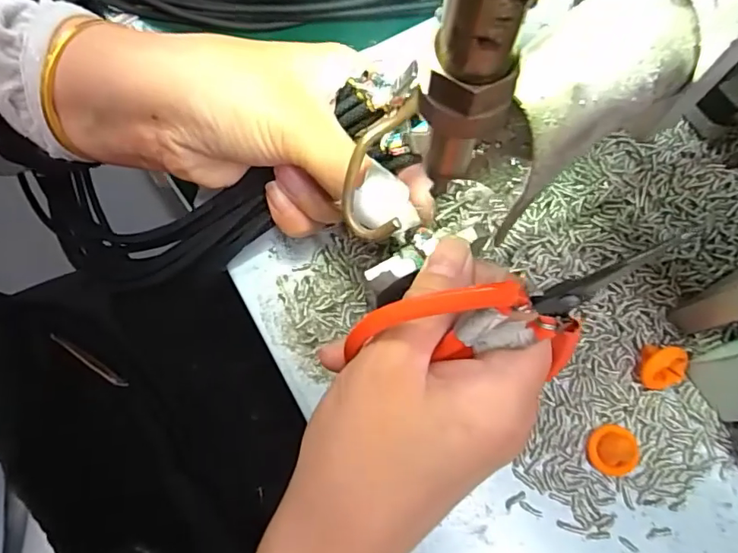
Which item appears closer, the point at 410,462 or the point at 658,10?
the point at 658,10

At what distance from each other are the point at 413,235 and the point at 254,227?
74 mm

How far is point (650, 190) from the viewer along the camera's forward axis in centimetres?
24.6

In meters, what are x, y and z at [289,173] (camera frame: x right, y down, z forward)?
(-0.030, -0.039, 0.200)

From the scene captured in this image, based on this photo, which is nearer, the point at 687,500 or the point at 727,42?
the point at 727,42

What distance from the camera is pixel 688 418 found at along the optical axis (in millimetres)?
219

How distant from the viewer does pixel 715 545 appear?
206 mm

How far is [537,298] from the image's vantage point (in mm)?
148

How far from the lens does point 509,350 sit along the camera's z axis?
164mm

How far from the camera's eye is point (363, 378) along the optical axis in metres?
0.163

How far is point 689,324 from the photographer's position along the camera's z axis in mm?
219

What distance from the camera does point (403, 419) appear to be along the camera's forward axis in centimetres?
15.5

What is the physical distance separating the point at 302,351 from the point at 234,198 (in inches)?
2.79

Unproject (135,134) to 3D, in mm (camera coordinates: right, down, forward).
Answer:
(-88, -53, 197)

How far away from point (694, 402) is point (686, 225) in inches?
3.17

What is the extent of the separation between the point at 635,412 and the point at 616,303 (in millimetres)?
46

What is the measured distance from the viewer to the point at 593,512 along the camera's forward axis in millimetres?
210

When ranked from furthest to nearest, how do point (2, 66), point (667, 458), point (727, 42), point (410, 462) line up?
1. point (667, 458)
2. point (2, 66)
3. point (410, 462)
4. point (727, 42)

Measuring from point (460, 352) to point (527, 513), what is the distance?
8.7 cm

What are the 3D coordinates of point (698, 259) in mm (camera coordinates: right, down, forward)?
(148, -8, 236)

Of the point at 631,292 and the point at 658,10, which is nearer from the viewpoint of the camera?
the point at 658,10

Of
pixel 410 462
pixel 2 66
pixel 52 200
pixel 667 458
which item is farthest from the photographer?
pixel 52 200

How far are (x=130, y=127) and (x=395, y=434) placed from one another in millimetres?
146
